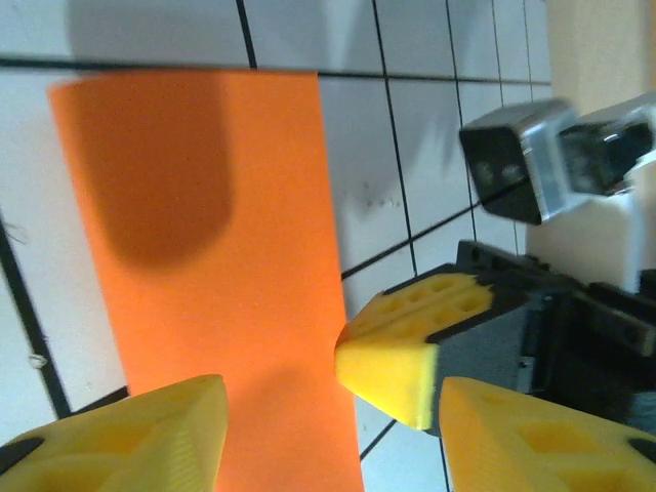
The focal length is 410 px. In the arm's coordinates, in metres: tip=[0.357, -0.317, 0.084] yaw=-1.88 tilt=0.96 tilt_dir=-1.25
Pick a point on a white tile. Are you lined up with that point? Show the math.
White tile: pixel (315, 35)
Spot straight below the gripper: (191, 357)
Offset right in the picture ≈ 0.065 m
Offset up in the picture ≈ 0.141 m
Picture right, in the arm's axes = (cos(yaw), sin(yaw)) = (cos(-1.88), sin(-1.88)) = (-0.304, -0.953)
Picture up, in the arm's axes = (-sin(yaw), cos(yaw)) = (0.953, -0.304)
Move = offset right × picture right + offset up × picture up = 0.065 × (-0.304, -0.953) + 0.141 × (0.953, -0.304) = (0.115, -0.105) m
Target = tip + move = (0.357, -0.317) + (0.115, -0.105) = (0.472, -0.422) m
Length of the move = √(0.115² + (-0.105)²) = 0.156 m
Lined up (within 0.02 m)? 0.156 ≥ 0.02, so no
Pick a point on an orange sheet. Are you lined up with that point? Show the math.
Orange sheet: pixel (178, 272)
Spot straight below the gripper: (191, 357)
Offset right in the picture ≈ -0.007 m
Offset up in the picture ≈ 0.027 m
Picture right, in the arm's axes = (cos(yaw), sin(yaw)) = (cos(-1.88), sin(-1.88)) = (-0.304, -0.953)
Picture up, in the arm's axes = (-sin(yaw), cos(yaw)) = (0.953, -0.304)
Move = offset right × picture right + offset up × picture up = -0.007 × (-0.304, -0.953) + 0.027 × (0.953, -0.304) = (0.028, -0.002) m
Target = tip + move = (0.357, -0.317) + (0.028, -0.002) = (0.385, -0.319) m
Length of the move = √(0.028² + (-0.002)²) = 0.028 m
Lined up (within 0.02 m)? 0.028 ≥ 0.02, so no
